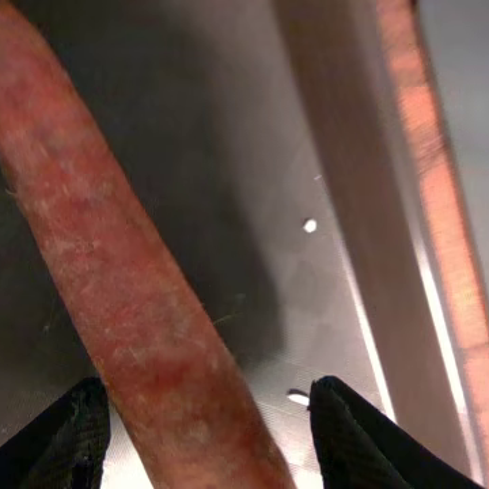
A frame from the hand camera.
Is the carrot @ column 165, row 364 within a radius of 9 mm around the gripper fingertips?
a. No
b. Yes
a. No

